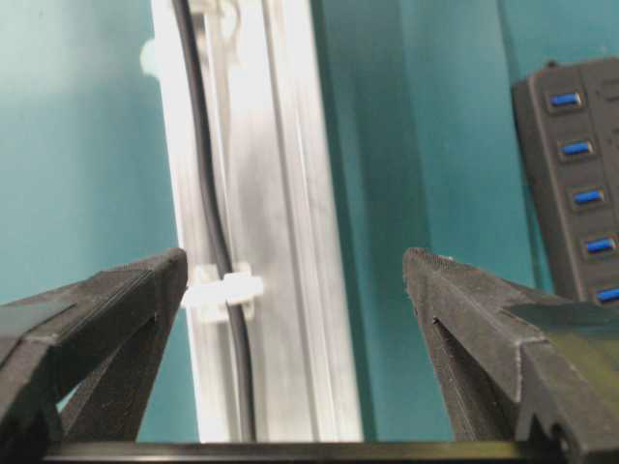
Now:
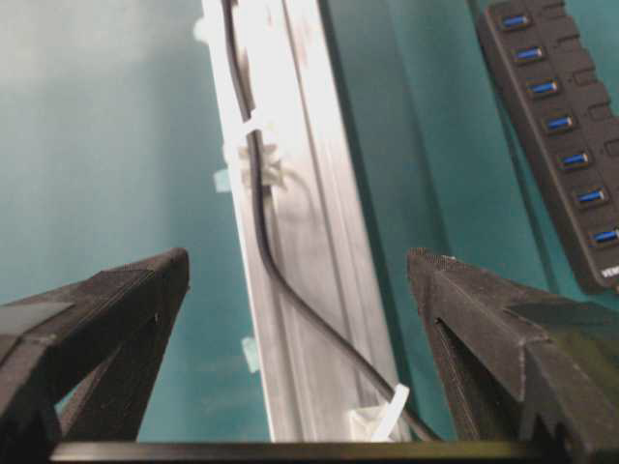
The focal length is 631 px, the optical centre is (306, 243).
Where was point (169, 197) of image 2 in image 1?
hidden
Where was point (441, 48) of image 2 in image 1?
[465, 116]
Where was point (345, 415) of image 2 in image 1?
out of view
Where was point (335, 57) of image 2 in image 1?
[329, 117]
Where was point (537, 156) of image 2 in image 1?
[567, 282]
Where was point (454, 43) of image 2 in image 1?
[482, 109]
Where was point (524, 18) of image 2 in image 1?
[577, 97]
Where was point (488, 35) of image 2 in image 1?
[529, 112]
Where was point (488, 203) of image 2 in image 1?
hidden
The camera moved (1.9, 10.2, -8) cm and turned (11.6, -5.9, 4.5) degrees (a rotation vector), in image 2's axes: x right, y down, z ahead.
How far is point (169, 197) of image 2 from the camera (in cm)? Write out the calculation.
Same point in image 1: hidden, so can't triangulate
Estimated depth ≈ 32.8 cm
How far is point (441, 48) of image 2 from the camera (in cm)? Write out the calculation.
Same point in image 1: (465, 116)
Lens distortion: small
Corrected for the turn = (465, 116) rotated by (-11.6, 5.9, -4.5) degrees = (526, 229)
Shift in y = 229 - 48 = 181 px
Pixels from centre = 229 - 243 = -14 px
Depth = (focal length · move down - pixels from centre · move ahead) / shift = (631 · 10.2 - (-14) · (-8)) / 181 = (6436.2 - 112) / 181 = 6324.2 / 181 = 34.9 cm
